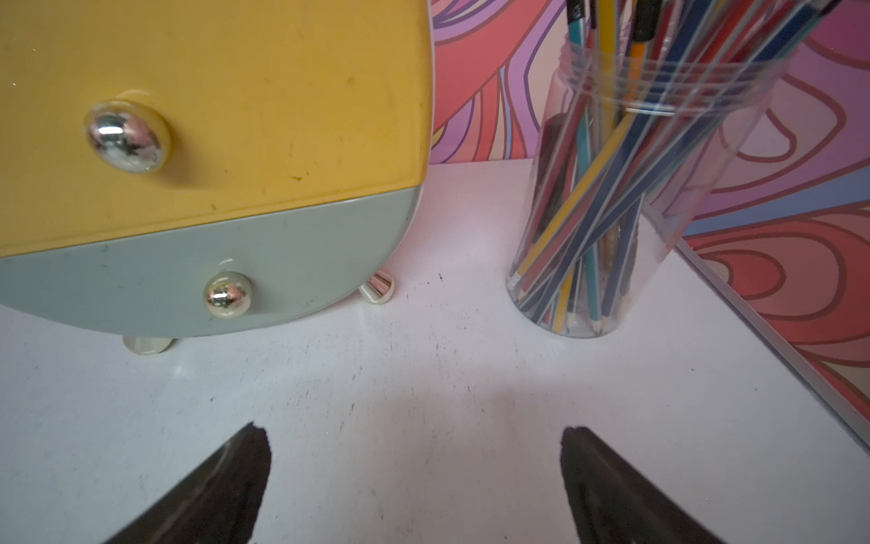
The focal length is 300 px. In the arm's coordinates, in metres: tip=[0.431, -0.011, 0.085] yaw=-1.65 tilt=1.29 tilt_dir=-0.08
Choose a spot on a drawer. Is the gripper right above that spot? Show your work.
Drawer: pixel (236, 118)
Spot straight below the gripper: (423, 507)
Gap right in the image ≈ -0.071 m
Gap up in the image ≈ 0.088 m
Image right, in the arm's axes = (cos(yaw), sin(yaw)) = (cos(-1.65), sin(-1.65)) = (-0.079, -0.997)
Image up, in the arm's axes = (-sin(yaw), cos(yaw)) = (0.997, -0.079)
Move = gap right · image right + gap up · image up = -0.071 · (-0.079, -0.997) + 0.088 · (0.997, -0.079) = (0.093, 0.064) m
Goal = tip + move = (0.431, -0.011) + (0.093, 0.064) = (0.524, 0.053) m
Length of the move = √(0.093² + 0.064²) = 0.113 m
Lined up (within 0.02 m)? 0.113 ≥ 0.02, so no
